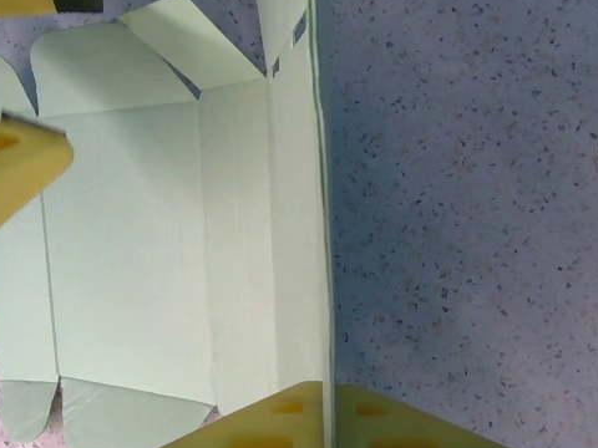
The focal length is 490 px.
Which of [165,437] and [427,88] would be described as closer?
[427,88]

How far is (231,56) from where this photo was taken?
240 mm

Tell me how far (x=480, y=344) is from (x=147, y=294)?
168 millimetres

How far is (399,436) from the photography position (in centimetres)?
7.0

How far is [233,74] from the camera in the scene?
0.242 m

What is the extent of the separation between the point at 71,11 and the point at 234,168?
103 mm

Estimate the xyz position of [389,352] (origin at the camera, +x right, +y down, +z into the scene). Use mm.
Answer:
(43, 62, 232)

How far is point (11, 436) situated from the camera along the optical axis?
0.901ft

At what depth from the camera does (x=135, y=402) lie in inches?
10.19

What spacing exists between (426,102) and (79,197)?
0.612ft

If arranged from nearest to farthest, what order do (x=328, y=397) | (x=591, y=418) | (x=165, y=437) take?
(x=328, y=397)
(x=591, y=418)
(x=165, y=437)

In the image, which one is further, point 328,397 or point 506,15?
point 506,15

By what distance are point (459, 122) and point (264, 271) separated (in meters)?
0.117

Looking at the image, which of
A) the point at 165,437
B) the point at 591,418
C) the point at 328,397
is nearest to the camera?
the point at 328,397

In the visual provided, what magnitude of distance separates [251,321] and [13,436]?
15.4 cm

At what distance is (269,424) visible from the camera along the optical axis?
0.077m

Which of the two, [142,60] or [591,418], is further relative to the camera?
[142,60]

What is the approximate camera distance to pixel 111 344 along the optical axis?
263 millimetres

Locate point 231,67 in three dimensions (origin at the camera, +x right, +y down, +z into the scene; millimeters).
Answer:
(-33, -76, 241)

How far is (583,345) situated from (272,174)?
0.537 feet

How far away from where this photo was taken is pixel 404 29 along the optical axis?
23.2 centimetres

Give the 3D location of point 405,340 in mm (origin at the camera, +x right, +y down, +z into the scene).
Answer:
(51, 56, 230)

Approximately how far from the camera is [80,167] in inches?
10.43
